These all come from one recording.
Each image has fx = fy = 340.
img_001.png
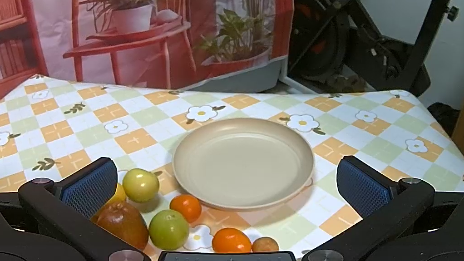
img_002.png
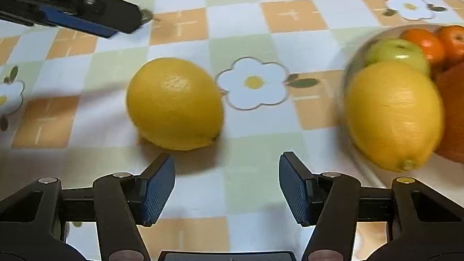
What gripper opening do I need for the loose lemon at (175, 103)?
0.06 m
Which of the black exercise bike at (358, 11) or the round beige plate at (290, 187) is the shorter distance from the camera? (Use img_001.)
the round beige plate
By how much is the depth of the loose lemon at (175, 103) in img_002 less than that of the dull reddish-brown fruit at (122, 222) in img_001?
0.14 m
